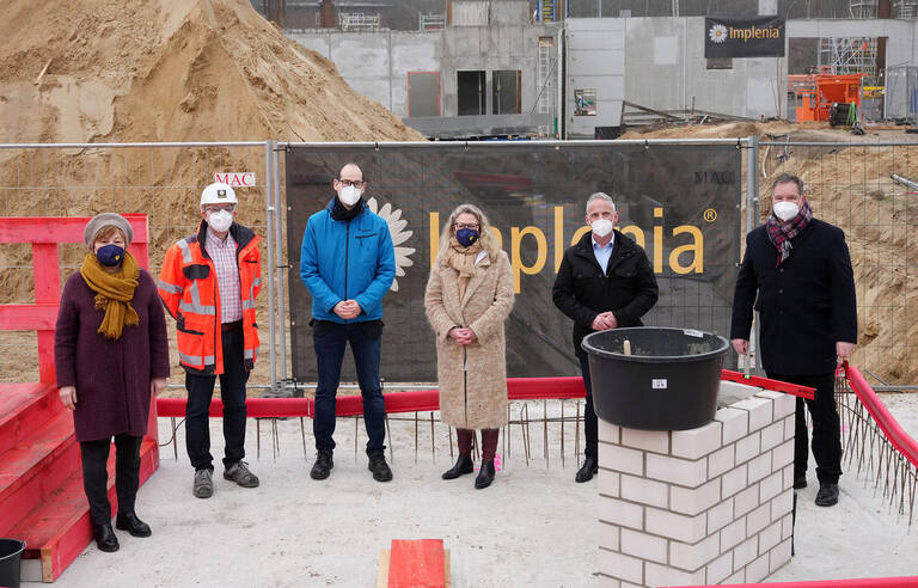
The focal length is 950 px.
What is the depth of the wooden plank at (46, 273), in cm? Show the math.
Edges: (45, 242), (48, 304)
Physical size ≈ 37.3 cm
Apparent size = √((48 - 45)² + (304 - 242)²) = 62 px
Distance from the camera = focal length × physical size / apparent size = 950 × 37.3 / 62 = 571.5 cm
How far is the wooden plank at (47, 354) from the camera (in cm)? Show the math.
Edges: (46, 330), (46, 383)
Physical size ≈ 32.4 cm
Apparent size = 383 - 330 = 53 px
Distance from the camera = focal length × physical size / apparent size = 950 × 32.4 / 53 = 580.8 cm
